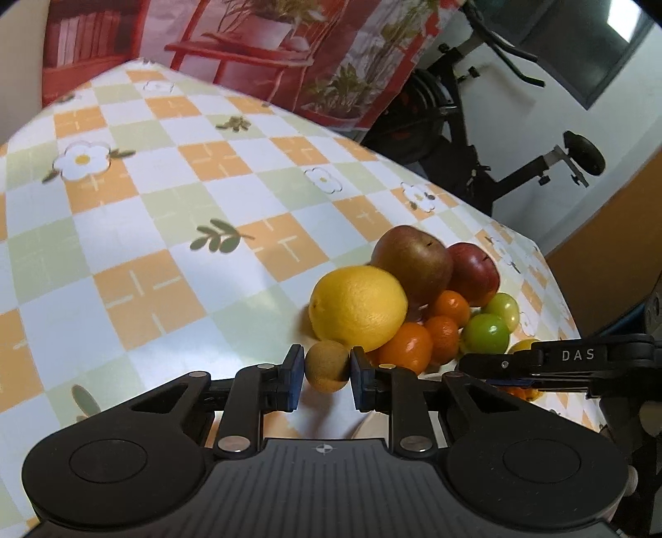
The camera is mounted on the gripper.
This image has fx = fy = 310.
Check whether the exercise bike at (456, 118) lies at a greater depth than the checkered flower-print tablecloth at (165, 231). yes
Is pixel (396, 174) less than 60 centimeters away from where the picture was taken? yes
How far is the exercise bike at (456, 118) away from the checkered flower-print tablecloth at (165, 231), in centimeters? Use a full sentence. Measured in 3D, the distance from the exercise bike at (456, 118) to the checkered flower-print tablecloth at (165, 231) is 128.9 centimeters.
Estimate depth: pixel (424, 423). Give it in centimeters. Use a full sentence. Pixel (424, 423) lies at roughly 6.8 centimeters from the camera.
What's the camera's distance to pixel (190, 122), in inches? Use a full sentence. Pixel (190, 122) has a depth from the camera of 10.9 inches.
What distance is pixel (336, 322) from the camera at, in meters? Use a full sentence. The camera is separated from pixel (336, 322) by 0.172 meters.
